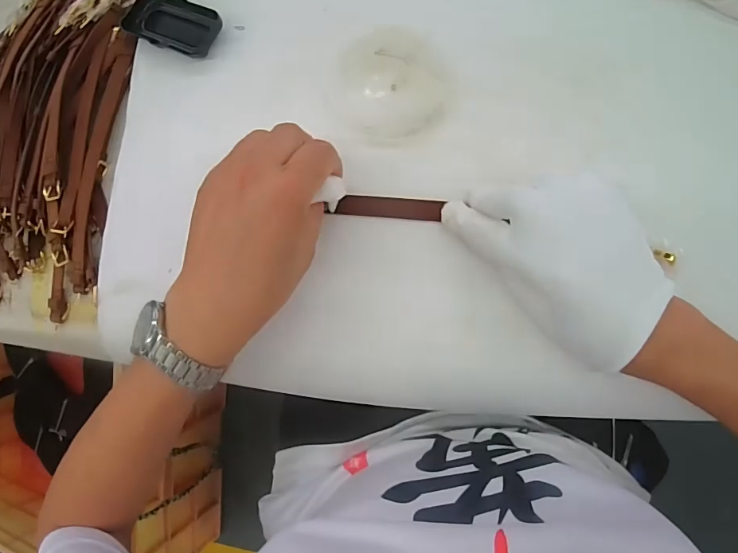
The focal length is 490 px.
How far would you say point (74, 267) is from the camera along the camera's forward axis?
0.410 m

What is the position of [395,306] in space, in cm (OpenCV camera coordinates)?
(2.0, 2.3, 36.5)

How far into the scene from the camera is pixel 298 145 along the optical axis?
313 millimetres

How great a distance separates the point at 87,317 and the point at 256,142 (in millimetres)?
249

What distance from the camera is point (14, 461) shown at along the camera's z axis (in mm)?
1211

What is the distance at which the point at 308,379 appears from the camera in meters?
0.386

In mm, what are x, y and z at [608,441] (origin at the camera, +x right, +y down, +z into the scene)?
(222, 144, 390)

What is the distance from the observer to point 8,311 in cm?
44.0

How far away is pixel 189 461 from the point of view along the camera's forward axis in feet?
3.205

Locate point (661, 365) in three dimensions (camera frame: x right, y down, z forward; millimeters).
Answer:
(190, 51, 271)

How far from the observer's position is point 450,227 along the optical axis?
1.149 ft

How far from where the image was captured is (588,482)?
282 millimetres

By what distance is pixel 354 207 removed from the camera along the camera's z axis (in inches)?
14.28
